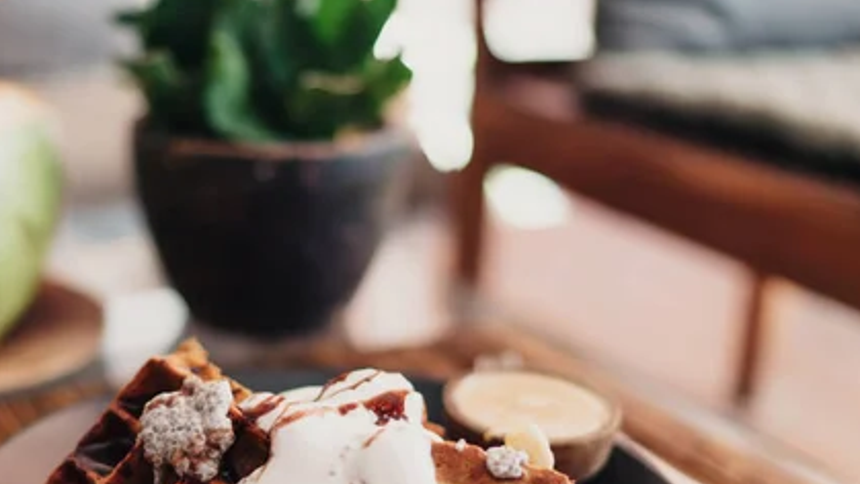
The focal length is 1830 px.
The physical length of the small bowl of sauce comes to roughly 68 millimeters.
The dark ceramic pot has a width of 117 millimeters.
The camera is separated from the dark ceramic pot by 844 millimeters.
